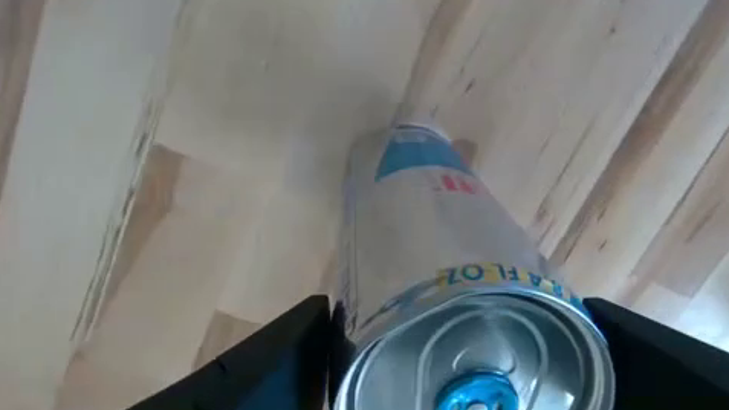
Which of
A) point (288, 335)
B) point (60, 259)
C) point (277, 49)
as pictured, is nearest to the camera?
point (288, 335)

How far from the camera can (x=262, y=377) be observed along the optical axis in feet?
0.225

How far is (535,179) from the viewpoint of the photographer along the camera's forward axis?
21.4cm

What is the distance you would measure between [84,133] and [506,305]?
178 mm

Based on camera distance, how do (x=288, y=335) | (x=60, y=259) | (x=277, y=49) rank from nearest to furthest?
(x=288, y=335) → (x=277, y=49) → (x=60, y=259)

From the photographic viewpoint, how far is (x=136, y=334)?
0.229 metres

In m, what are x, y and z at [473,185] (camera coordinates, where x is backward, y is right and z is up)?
(-0.132, 0.029, 0.005)

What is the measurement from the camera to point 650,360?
0.074 metres

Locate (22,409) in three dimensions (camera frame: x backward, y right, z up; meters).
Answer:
(-0.239, -0.156, -0.094)

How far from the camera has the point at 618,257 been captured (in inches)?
9.05

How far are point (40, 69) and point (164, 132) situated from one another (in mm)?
44

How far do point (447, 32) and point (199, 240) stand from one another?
13.1cm

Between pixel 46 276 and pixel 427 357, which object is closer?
pixel 427 357

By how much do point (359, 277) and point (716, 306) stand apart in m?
0.240

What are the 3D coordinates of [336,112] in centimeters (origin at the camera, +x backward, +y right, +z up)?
(-20.0, -1.0, 3.6)

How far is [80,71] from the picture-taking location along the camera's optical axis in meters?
0.192

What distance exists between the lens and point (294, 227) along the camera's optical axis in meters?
0.216

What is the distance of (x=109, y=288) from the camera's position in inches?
8.71

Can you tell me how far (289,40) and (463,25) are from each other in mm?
66

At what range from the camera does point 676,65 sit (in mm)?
199

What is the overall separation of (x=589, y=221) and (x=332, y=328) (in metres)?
0.167

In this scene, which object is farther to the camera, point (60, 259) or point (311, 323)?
point (60, 259)
